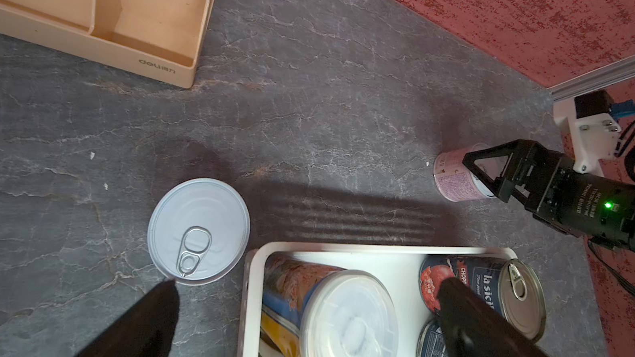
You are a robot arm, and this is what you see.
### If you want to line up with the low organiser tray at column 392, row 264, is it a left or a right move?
right

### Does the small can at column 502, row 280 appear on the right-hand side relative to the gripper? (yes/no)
yes

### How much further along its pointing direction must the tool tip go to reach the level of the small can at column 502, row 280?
around 0.124 meters

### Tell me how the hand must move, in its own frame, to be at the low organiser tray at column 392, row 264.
right 0.110 meters, down 0.205 meters and forward 0.182 meters

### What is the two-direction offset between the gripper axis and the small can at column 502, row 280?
right 0.200 meters and down 0.160 meters

